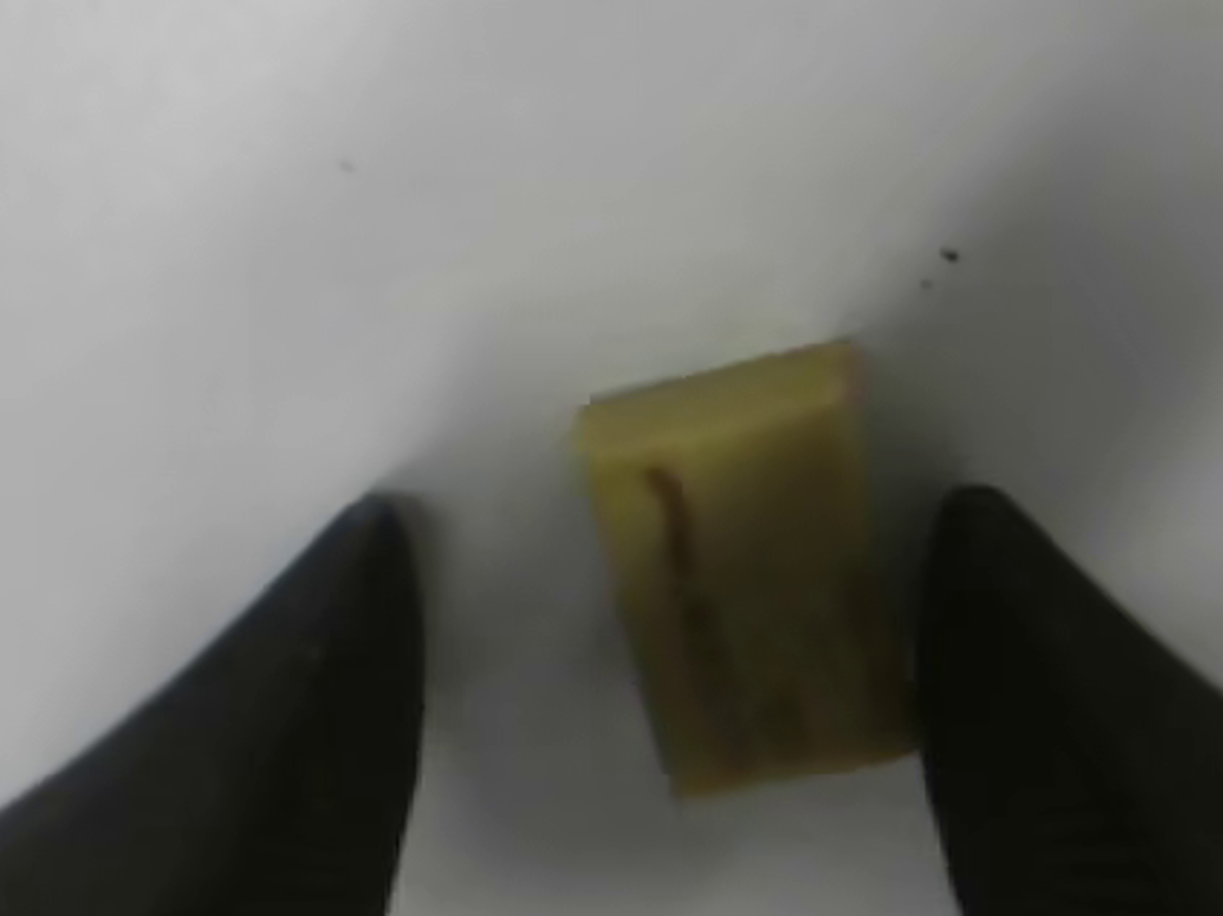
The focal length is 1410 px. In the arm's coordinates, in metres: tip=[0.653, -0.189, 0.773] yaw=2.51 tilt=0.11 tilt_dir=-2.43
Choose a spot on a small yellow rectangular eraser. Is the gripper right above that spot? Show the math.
Small yellow rectangular eraser: at (741, 570)
Going straight down, the gripper lands at: (675, 602)
Offset right in the image ≈ 0.004 m
Offset up in the image ≈ 0.008 m
Image right, in the arm's axes = (cos(yaw), sin(yaw)) = (cos(2.51), sin(2.51)) = (-0.807, 0.590)
Image up, in the arm's axes = (-sin(yaw), cos(yaw)) = (-0.590, -0.807)
Move = offset right · image right + offset up · image up = 0.004 · (-0.807, 0.590) + 0.008 · (-0.590, -0.807) = (-0.008, -0.004) m
New position = tip + move = (0.653, -0.189) + (-0.008, -0.004) = (0.645, -0.193) m
Length of the move = √((-0.008)² + (-0.004)²) = 0.009 m
Lined up (within 0.02 m)? 0.009 < 0.02, so yes
